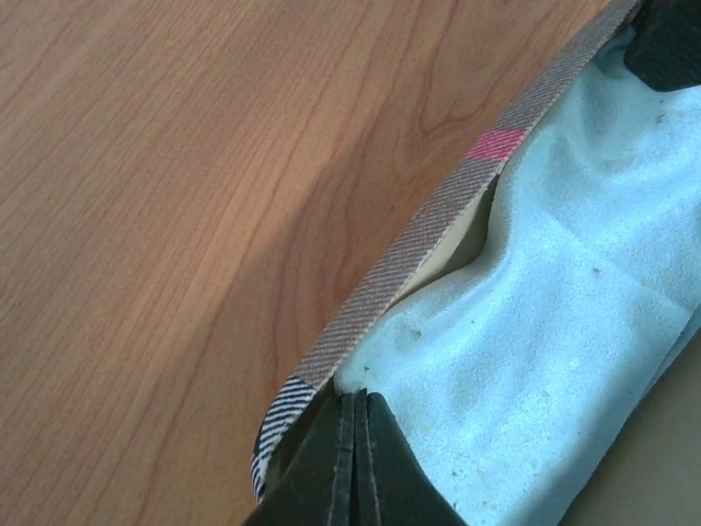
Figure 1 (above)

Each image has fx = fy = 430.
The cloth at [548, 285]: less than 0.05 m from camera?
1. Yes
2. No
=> 2.
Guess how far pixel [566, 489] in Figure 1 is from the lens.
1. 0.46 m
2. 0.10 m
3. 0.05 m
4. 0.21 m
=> 2.
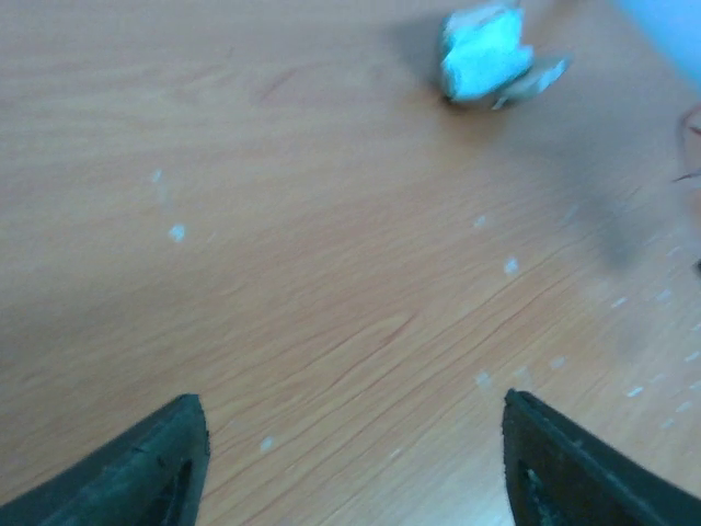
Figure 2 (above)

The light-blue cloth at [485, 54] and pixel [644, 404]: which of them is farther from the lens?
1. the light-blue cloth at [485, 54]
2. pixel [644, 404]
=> 1.
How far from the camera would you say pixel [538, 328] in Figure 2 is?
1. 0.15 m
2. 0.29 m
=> 2.
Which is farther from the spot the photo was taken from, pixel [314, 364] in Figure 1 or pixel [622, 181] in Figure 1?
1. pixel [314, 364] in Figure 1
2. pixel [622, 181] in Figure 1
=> 2.
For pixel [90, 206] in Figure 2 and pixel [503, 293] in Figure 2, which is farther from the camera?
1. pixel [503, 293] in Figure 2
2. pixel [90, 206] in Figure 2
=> 1.
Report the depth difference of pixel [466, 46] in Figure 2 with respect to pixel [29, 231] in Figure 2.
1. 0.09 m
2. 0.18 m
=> 2.
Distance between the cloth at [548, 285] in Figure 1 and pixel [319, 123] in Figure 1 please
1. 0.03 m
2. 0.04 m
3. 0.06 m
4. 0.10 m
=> 4.
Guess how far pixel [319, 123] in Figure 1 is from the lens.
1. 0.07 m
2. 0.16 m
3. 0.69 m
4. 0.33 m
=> 2.
